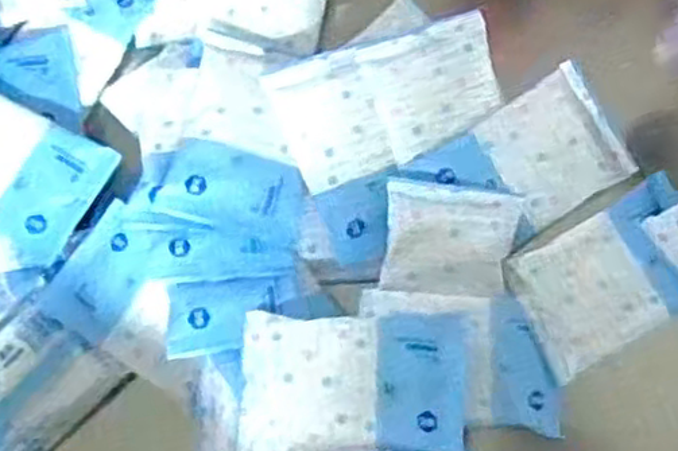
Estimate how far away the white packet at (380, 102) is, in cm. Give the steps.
Endpoints: (282, 137), (492, 62)
Physical size ≈ 14.3 cm
Apparent size = √((492 - 282)² + (137 - 62)²) = 223 px
Focal length ≈ 880 px
Distance = focal length · physical size / apparent size = 880 · 14.3 / 223 = 56.4 cm
